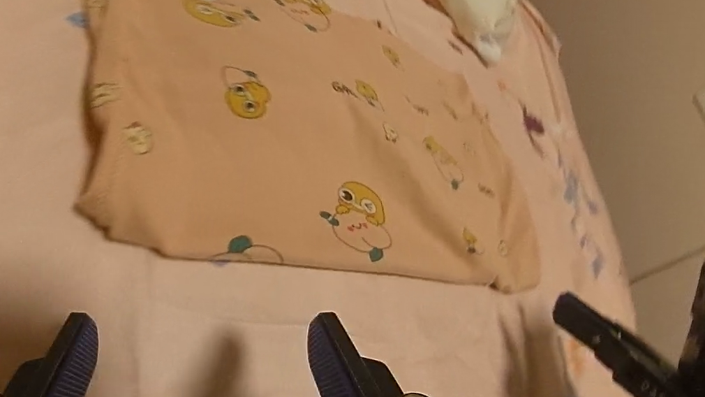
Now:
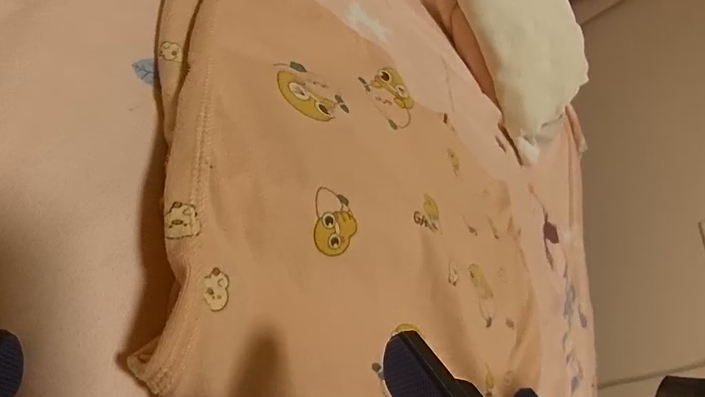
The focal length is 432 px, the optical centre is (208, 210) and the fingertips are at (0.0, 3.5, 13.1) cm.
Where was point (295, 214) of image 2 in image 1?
[206, 88]
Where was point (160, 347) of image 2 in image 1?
[93, 180]
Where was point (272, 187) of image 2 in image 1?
[182, 71]
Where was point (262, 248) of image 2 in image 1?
[179, 114]
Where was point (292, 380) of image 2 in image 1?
[230, 217]
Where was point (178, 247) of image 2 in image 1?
[101, 110]
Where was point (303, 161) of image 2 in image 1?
[209, 52]
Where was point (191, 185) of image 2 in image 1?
[110, 72]
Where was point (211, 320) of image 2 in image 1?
[136, 159]
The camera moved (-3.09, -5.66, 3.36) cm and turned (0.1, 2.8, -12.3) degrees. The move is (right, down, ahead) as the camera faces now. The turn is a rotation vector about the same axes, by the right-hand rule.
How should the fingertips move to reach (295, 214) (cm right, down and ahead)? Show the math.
Same point in image 1: (206, 88)
Lens distortion: small
Without the rotation = (206, 88) rotated by (-0.1, -2.8, 12.3) degrees = (211, 89)
Shift in y = 89 - 214 = -125 px
Pixels from centre = 89 - 210 = -121 px
Depth = (focal length · move down - pixels from centre · move ahead) / shift = (432 · (-5.66) - (-121) · 3.36) / (-125) = (-2445.12 - (-406.56)) / (-125) = -2038.56 / (-125) = 16.3 cm
Right of the camera = (x - centre x) · depth / focal length = (295 - 208) · 16.3 / 432 = 3.3 cm
Down from the camera = (y - centre y) · depth / focal length = (214 - 210) · 16.3 / 432 = 0.2 cm
Offset = (right, down, depth) - fingertips = (3.3, 0.2, 16.3) - (0.0, 3.5, 13.1) = (3.3, -3.3, 3.2) cm
If I closed now, would that point be between the fingertips? no
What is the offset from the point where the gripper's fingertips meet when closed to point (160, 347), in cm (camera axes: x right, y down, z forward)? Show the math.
Same point in image 1: (93, 180)
Lens distortion: small
Without the rotation = (93, 180) rotated by (-0.1, -2.8, 12.3) degrees = (79, 154)
Shift in y = 154 - 347 = -193 px
Pixels from centre = 154 - 210 = -56 px
Depth = (focal length · move down - pixels from centre · move ahead) / shift = (432 · (-5.66) - (-56) · 3.36) / (-193) = (-2445.12 - (-188.16)) / (-193) = -2256.96 / (-193) = 11.7 cm
Right of the camera ≈ -1.4 cm
Down from the camera ≈ 3.9 cm
Offset = (right, down, depth) - fingertips = (-1.4, 3.9, 11.7) - (0.0, 3.5, 13.1) = (-1.4, 0.4, -1.4) cm
If I closed now, would that point be between the fingertips? yes
